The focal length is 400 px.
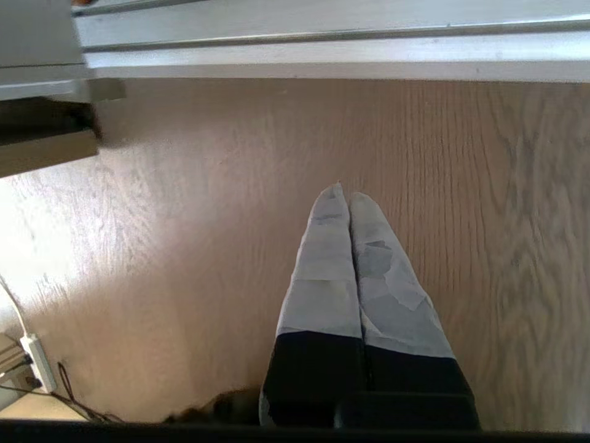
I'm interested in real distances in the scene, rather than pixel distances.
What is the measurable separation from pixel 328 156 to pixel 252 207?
138 mm

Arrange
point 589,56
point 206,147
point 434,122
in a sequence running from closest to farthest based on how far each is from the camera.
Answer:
point 589,56, point 434,122, point 206,147

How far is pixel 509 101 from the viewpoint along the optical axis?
1.035 ft

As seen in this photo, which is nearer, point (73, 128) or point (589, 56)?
point (589, 56)

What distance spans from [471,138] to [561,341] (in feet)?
0.689

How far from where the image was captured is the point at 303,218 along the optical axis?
0.479 meters

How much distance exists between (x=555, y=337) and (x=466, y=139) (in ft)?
0.678

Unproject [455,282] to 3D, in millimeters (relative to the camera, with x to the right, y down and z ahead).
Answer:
(164, 62, 399)

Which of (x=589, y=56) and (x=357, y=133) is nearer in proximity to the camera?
(x=589, y=56)

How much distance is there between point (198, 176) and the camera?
55.6cm

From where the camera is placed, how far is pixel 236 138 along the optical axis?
1.618 ft

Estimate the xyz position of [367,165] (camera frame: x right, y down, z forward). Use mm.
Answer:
(75, -57, 407)

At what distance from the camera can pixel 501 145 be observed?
12.99 inches

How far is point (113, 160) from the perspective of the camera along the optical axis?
65.5cm

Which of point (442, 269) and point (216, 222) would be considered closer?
point (442, 269)

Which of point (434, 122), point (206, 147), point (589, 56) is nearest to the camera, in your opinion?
point (589, 56)

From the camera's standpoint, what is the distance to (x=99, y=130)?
2.124 ft

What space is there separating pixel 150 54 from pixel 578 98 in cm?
40.6

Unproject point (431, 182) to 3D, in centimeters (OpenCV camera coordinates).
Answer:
(13.1, -3.8, 37.6)

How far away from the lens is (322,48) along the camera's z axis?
32.0 cm

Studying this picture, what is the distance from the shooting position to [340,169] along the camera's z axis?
1.398 ft

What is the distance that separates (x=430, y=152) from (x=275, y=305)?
31.3 centimetres

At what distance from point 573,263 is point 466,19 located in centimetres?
22.5
